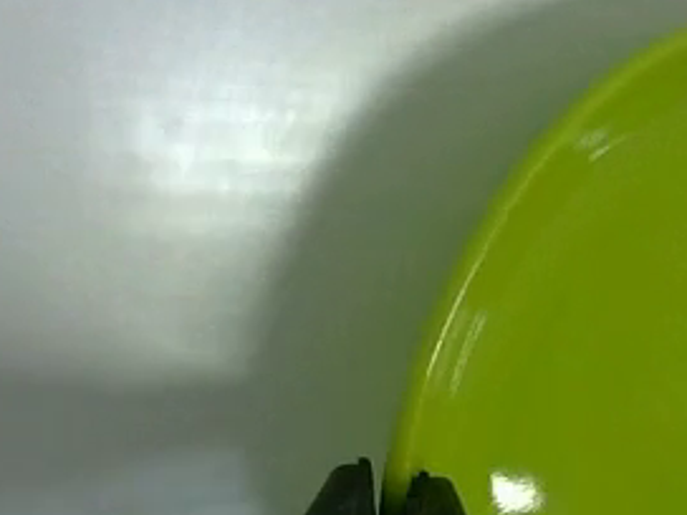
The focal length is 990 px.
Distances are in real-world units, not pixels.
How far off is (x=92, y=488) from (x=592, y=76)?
4.19 inches

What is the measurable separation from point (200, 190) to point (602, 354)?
3.04 inches

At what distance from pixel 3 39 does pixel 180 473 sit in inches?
2.64

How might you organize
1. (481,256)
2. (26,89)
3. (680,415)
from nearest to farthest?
(26,89)
(481,256)
(680,415)

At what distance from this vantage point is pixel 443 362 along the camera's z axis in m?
0.15

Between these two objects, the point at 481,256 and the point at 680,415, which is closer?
the point at 481,256

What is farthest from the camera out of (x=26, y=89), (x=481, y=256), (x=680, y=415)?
(x=680, y=415)

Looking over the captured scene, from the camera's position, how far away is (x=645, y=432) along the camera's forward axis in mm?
184

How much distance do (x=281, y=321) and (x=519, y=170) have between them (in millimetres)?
45

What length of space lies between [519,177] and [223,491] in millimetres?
69

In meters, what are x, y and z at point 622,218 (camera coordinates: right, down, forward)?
(0.049, -0.007, 0.172)

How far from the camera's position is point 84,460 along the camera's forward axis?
15.0 centimetres

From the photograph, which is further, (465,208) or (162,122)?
(465,208)

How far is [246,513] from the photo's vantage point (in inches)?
6.36

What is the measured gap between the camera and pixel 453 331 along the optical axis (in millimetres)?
156

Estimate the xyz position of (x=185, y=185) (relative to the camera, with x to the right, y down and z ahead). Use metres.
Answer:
(-0.022, -0.010, 0.148)

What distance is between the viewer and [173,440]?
15.4cm

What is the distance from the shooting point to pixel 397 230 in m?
0.16

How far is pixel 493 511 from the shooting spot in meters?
0.17

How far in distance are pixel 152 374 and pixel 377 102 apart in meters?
0.05

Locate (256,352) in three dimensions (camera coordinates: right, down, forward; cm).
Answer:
(-1.3, 1.5, 15.7)

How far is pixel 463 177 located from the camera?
0.17m

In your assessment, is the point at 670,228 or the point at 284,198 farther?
the point at 670,228
